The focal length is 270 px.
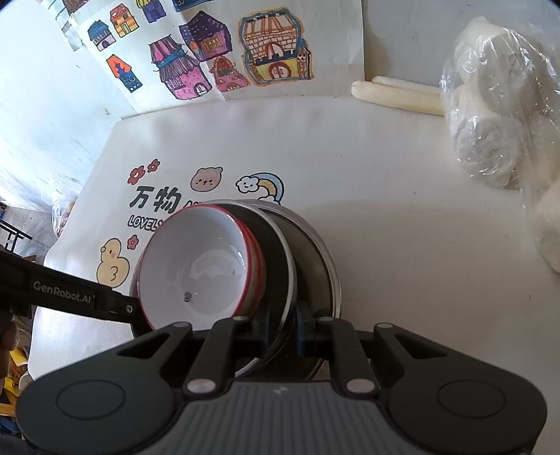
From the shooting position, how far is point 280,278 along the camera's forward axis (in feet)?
0.447

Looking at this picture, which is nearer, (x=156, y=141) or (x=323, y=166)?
(x=323, y=166)

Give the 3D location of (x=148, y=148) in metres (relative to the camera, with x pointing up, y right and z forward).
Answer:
(0.119, -0.196, 0.356)

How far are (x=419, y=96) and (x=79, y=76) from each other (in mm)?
535

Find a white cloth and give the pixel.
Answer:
(406, 244)

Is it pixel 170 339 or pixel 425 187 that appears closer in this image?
pixel 170 339

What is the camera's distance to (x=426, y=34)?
0.190 meters

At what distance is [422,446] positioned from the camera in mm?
32

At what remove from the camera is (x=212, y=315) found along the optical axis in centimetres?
15.4

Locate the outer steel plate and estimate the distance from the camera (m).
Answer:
[324, 266], 0.157 m

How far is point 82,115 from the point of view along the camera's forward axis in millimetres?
439

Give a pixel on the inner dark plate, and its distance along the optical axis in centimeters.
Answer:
[278, 251], 14.2 centimeters

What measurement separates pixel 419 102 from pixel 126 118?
1.611ft

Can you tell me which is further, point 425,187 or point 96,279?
point 96,279

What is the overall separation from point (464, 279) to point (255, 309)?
0.540 ft

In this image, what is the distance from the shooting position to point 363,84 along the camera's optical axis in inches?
10.32

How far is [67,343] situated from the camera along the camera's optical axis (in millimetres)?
254

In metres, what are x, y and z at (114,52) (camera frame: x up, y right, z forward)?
(0.266, -0.245, 0.282)

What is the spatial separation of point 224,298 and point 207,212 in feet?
0.172

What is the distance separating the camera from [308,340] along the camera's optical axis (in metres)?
0.089
